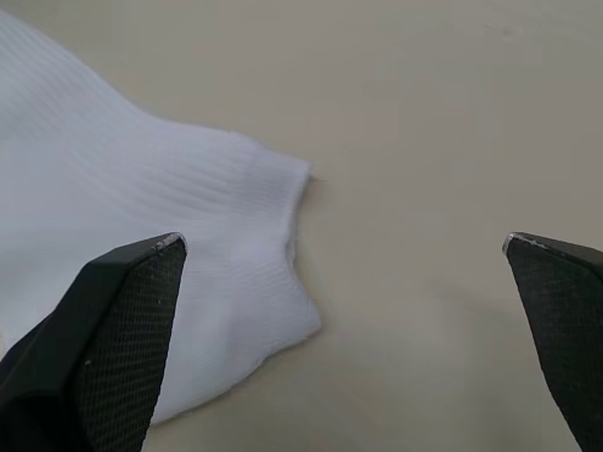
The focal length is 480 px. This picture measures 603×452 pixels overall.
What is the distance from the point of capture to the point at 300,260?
6.01 inches

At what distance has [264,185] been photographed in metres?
0.166

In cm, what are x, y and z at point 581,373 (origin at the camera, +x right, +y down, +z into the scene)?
(4.4, 2.3, 7.6)

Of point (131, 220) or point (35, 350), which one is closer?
point (35, 350)

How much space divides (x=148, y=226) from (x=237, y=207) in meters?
0.029

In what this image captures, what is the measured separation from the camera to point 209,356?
13.3 centimetres

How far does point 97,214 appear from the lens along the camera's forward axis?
6.18 inches

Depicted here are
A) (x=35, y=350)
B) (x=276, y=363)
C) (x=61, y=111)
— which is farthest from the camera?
(x=61, y=111)

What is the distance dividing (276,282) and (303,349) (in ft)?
0.073

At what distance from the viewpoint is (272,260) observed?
0.152 metres

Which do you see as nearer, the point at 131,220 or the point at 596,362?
the point at 596,362

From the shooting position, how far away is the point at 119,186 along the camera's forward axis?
163mm

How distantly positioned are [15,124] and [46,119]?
0.011m

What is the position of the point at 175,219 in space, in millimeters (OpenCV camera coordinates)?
(-41, -2, 157)

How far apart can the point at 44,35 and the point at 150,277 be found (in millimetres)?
174

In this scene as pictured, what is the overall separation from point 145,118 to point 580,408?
163 millimetres

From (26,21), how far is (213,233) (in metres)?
0.143

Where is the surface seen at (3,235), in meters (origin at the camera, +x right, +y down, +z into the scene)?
(-0.094, 0.003, 0.151)

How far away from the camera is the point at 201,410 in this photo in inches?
4.82

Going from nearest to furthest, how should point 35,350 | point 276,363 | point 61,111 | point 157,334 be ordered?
1. point 35,350
2. point 157,334
3. point 276,363
4. point 61,111

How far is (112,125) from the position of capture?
0.587 feet

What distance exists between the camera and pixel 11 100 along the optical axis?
0.183 m

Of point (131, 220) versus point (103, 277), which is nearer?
point (103, 277)
